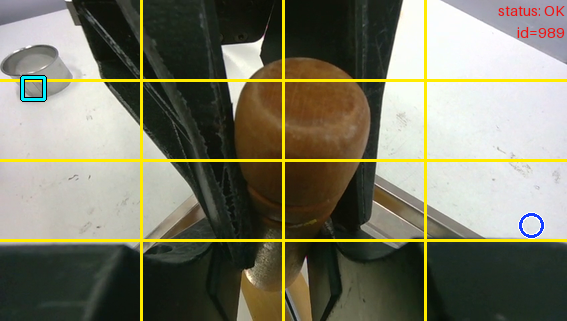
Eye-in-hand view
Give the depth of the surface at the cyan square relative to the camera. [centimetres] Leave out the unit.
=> 34.2
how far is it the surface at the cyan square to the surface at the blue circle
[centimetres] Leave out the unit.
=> 54.3
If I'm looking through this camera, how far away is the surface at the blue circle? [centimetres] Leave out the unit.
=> 25.2
